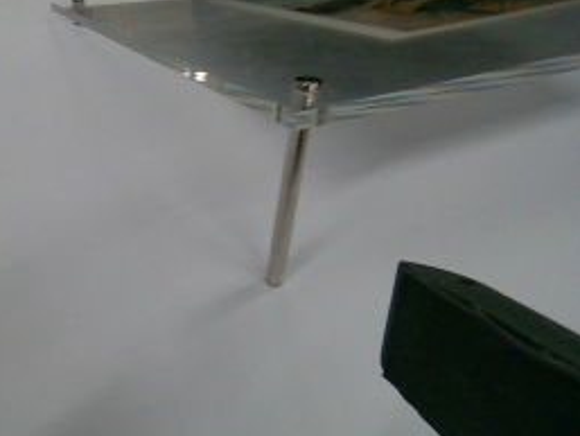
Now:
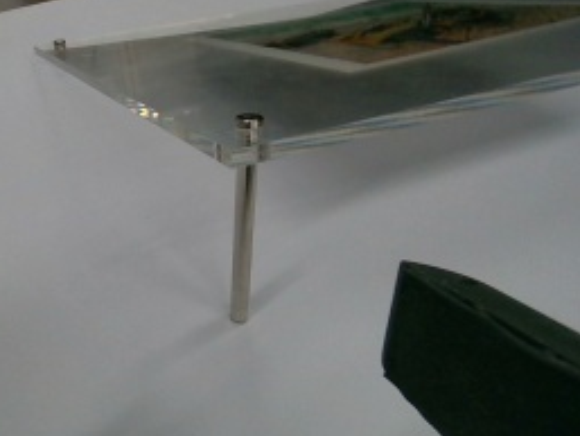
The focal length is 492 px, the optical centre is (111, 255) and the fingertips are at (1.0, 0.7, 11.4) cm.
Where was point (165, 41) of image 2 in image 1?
[190, 3]
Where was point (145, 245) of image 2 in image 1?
[179, 208]
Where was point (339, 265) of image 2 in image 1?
[370, 233]
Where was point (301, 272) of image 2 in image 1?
[333, 238]
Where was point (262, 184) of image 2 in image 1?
[313, 148]
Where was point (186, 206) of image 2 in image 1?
[219, 171]
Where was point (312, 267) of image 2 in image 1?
[344, 235]
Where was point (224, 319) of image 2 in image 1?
[259, 283]
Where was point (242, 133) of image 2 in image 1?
[299, 96]
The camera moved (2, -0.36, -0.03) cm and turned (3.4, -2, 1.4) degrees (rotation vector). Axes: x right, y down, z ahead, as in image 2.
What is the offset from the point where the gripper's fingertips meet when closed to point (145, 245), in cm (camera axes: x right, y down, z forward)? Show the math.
Match in image 1: (179, 208)
Lens distortion: small
With the camera's turn undone = (179, 208) rotated by (-3.4, 2, -1.4) degrees = (195, 235)
Parallax in x = 195 − 145 = 50 px
Pixels from centre = 195 − 111 = 84 px
Depth = (focal length × move right − pixels from centre × move ahead) / parallax = (492 × 2 − 84 × (-0.03)) / 50 = (984 − (-2.52)) / 50 = 986.52 / 50 = 19.7 cm
Right of the camera = (x − centre x) × depth / focal length = (145 − 111) × 19.7 / 492 = 1.4 cm
Down from the camera = (y − centre y) × depth / focal length = (245 − 255) × 19.7 / 492 = -0.4 cm
Offset = (right, down, depth) − fingertips = (1.4, -0.4, 19.7) − (1.0, 0.7, 11.4) = (0.4, -1.1, 8.3) cm
Is that point where the fingertips would close? no
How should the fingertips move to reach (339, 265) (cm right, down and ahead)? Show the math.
Match in image 1: (370, 233)
Lens distortion: small
With the camera's turn undone = (370, 233) rotated by (-3.4, 2, -1.4) degrees = (392, 255)
Parallax in x = 392 − 339 = 53 px
Pixels from centre = 392 − 111 = 281 px
Depth = (focal length × move right − pixels from centre × move ahead) / parallax = (492 × 2 − 281 × (-0.03)) / 53 = (984 − (-8.43)) / 53 = 992.43 / 53 = 18.7 cm
Right of the camera = (x − centre x) × depth / focal length = (339 − 111) × 18.7 / 492 = 8.7 cm
Down from the camera = (y − centre y) × depth / focal length = (265 − 255) × 18.7 / 492 = 0.4 cm
Offset = (right, down, depth) − fingertips = (8.7, 0.4, 18.7) − (1.0, 0.7, 11.4) = (7.7, -0.3, 7.3) cm
Is that point where the fingertips would close? no
